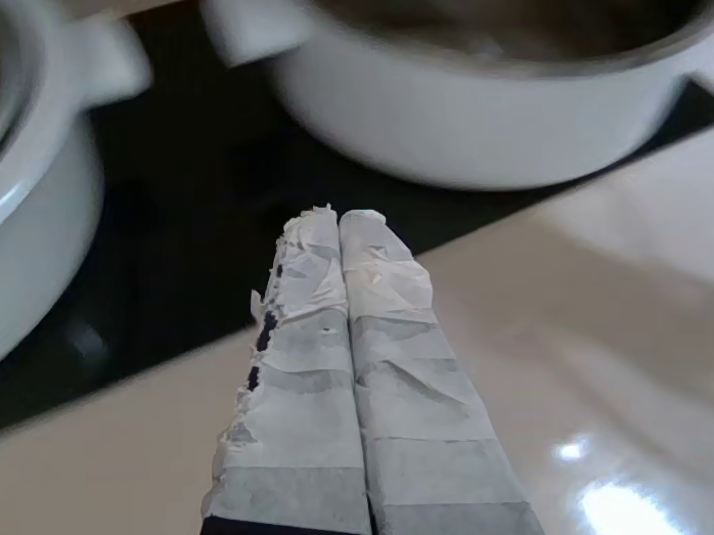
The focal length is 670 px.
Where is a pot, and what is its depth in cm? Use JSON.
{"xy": [483, 38], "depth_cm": 57.0}
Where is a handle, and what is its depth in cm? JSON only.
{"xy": [256, 15], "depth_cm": 44.1}
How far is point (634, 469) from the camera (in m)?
0.364
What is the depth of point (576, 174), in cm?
46.9
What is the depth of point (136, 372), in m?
0.394
